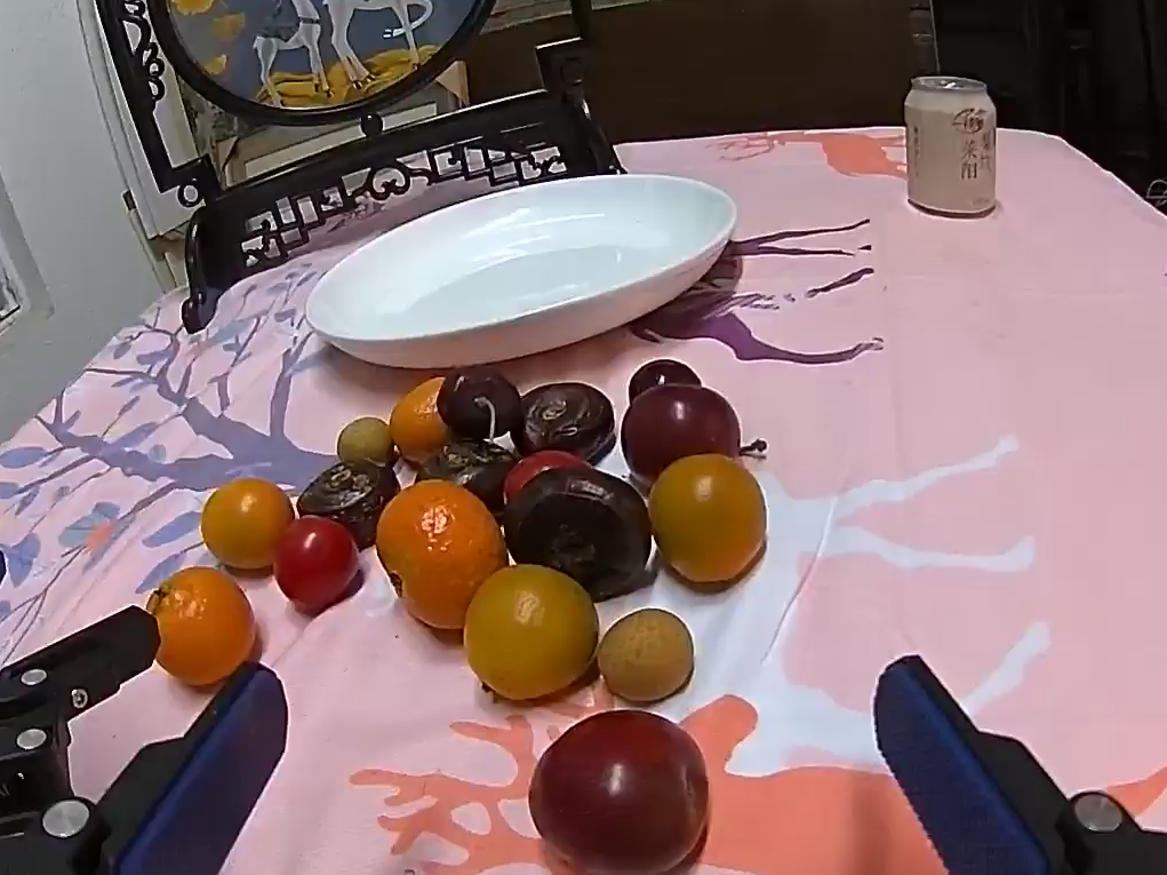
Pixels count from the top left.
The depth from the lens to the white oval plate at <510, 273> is 17.2 inches.
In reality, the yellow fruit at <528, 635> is 1.4 inches wide.
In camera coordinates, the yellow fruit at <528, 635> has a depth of 7.0 inches.
